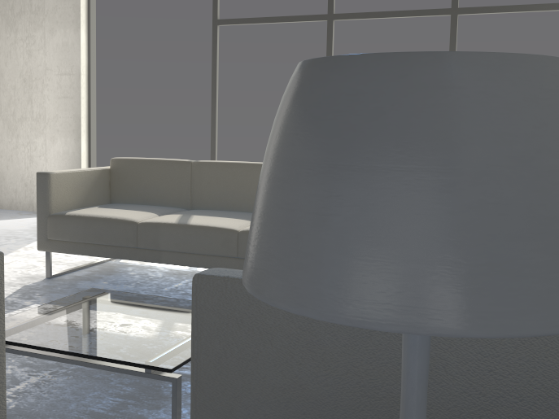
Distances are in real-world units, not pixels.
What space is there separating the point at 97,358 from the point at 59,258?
2617 mm

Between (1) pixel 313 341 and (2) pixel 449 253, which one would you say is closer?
(2) pixel 449 253

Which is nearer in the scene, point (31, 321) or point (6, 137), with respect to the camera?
point (31, 321)

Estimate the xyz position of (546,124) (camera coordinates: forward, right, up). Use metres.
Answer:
(0.57, 0.21, 0.07)

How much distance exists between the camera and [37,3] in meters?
6.59

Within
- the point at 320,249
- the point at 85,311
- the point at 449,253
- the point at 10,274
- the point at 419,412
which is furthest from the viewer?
the point at 10,274

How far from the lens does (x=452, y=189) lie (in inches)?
21.7

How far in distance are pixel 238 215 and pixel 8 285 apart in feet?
4.20

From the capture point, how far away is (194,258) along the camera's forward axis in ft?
11.8

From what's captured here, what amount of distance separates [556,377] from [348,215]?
72 centimetres

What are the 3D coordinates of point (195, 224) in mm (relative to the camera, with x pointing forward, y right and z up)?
(3590, -419, -73)

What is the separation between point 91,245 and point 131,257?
0.25 metres

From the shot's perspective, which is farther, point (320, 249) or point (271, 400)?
point (271, 400)

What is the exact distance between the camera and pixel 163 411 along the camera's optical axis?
7.14ft

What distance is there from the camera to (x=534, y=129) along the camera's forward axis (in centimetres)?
57

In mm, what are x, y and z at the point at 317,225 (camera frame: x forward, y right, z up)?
(589, 31, -13)

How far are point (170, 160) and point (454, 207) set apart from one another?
3.81 m

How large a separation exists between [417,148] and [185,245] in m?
3.10

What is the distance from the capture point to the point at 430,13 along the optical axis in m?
5.56

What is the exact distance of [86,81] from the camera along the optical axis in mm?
6592

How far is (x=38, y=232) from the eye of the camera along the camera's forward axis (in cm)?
392

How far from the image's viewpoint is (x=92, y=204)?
4265mm

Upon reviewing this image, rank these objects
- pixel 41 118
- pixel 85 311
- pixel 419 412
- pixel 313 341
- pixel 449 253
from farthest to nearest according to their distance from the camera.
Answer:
pixel 41 118
pixel 85 311
pixel 313 341
pixel 419 412
pixel 449 253
